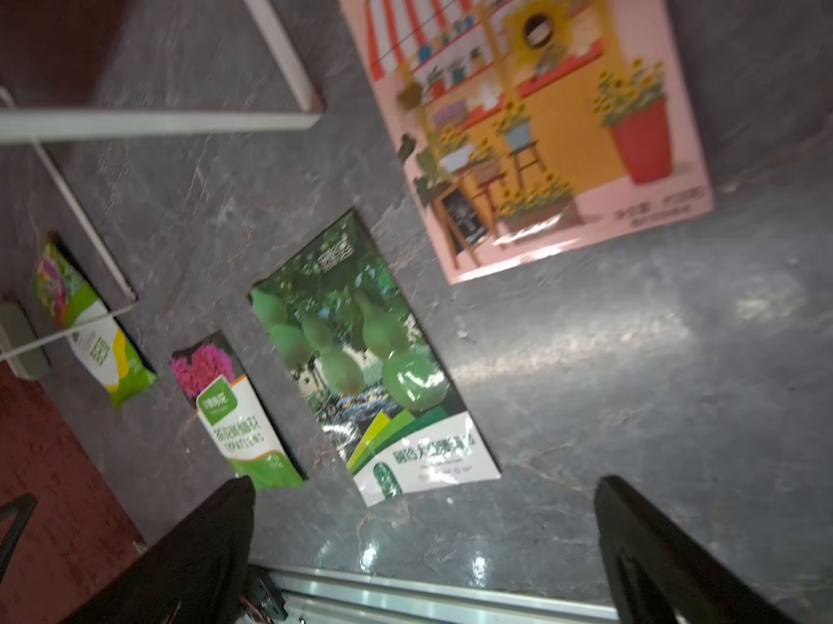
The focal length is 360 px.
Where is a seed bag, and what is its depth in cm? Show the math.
Pixel: (214, 382)
Endpoints: (194, 345), (271, 488)
Apparent size = √((271 - 194)² + (488 - 345)²) = 162 px
Physical size ≈ 14.9 cm
Depth = focal length · physical size / apparent size = 360 · 14.9 / 162 = 33.1 cm
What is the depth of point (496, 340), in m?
0.20
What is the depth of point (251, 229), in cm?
24.8
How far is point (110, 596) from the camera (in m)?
0.06
